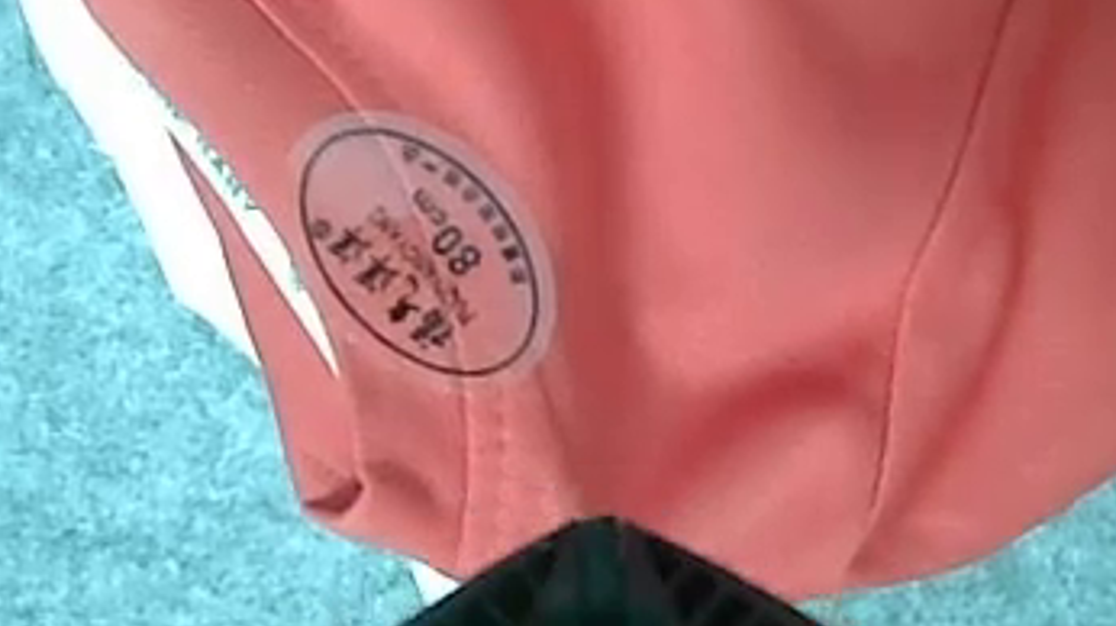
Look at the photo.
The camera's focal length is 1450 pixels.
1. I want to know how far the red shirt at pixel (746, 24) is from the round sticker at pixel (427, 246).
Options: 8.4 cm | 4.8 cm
4.8 cm
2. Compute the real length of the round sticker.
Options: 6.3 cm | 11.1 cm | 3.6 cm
3.6 cm
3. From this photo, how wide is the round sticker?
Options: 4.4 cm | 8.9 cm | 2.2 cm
2.2 cm
